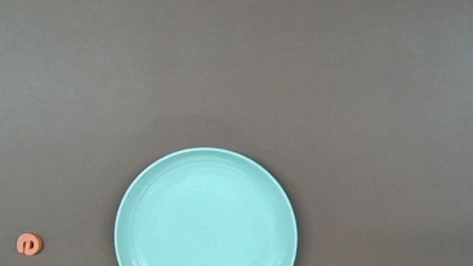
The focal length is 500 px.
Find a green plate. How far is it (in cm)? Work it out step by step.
Position in the image: (205, 224)
Edges: (115, 237), (297, 237)
Size in pixels = 297 - 115 = 182 px
Actual size: about 19.8 cm
Depth = focal length * actual size / size in pixels = 500 * 19.8 / 182 = 54.4 cm
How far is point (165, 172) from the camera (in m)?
0.547
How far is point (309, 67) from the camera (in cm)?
53.7
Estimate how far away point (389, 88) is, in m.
0.537
